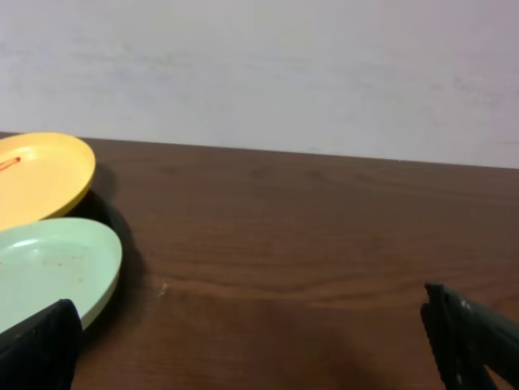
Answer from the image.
Laterally, the yellow plate at column 15, row 183 lies away from the gripper tips by 0.278 metres to the left.
The axial distance from the jaws to the yellow plate at column 15, row 183 is 0.317 metres.
